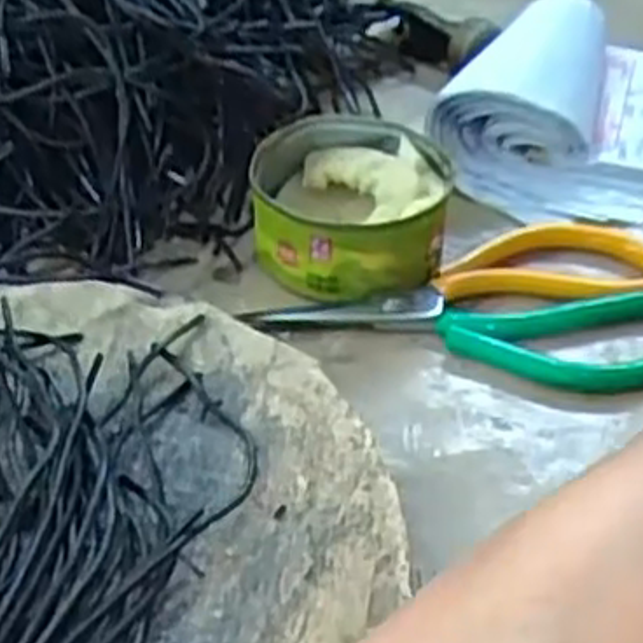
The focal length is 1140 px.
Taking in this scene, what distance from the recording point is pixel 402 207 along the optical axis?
45.5cm

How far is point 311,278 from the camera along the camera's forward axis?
45.4cm

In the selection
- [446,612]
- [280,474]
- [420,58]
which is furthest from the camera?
[420,58]

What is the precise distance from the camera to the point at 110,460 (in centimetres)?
36.9

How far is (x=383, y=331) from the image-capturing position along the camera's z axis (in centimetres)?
44.8

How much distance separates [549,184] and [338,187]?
10.0 cm

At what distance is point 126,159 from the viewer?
458mm

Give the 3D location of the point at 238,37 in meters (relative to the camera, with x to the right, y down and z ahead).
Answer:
(-0.033, -0.115, 0.468)

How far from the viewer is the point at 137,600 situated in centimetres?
32.3

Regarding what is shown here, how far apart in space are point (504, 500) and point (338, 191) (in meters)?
0.16

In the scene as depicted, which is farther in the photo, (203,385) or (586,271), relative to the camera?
(586,271)

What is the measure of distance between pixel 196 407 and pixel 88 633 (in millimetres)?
96

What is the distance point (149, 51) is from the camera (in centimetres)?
45.2

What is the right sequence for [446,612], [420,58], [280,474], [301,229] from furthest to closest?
1. [420,58]
2. [301,229]
3. [280,474]
4. [446,612]

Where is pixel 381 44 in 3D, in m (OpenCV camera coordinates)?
(0.031, -0.141, 0.585)

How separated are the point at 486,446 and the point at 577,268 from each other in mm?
111

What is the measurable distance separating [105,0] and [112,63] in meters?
0.02

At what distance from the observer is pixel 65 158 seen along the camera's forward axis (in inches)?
18.18

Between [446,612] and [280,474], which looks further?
[280,474]

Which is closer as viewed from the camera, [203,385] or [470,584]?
[470,584]

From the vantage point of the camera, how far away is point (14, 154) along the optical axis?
45.1 cm

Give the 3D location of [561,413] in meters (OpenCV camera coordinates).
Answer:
(0.088, 0.034, 0.414)

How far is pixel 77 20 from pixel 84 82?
0.02 m
